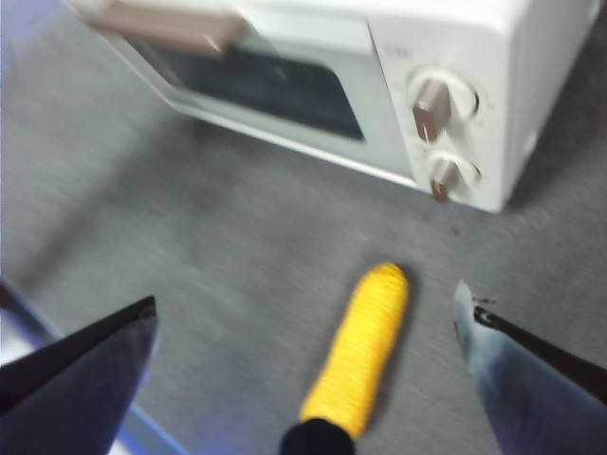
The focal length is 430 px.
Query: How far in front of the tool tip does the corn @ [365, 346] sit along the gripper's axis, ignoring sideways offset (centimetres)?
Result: 13.7 centimetres
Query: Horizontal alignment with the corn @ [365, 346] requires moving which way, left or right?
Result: Right
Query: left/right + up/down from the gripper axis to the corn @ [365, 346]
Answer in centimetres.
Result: Right: 3.9 centimetres / down: 11.7 centimetres
